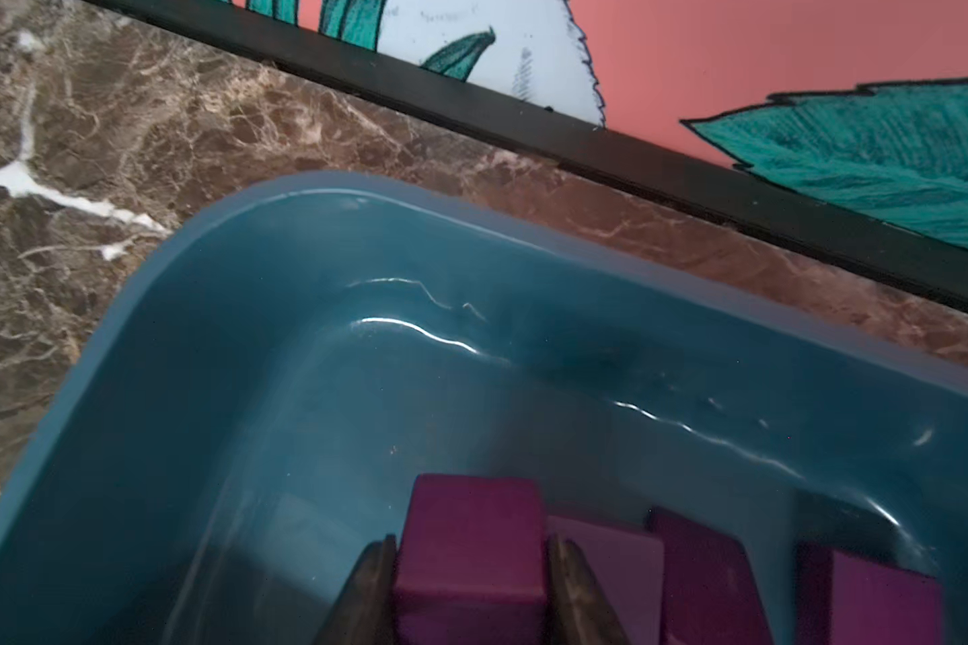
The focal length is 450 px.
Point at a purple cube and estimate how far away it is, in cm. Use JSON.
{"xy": [470, 565], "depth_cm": 8.4}
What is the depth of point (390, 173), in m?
0.183
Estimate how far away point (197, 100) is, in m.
0.196
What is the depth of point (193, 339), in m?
0.116
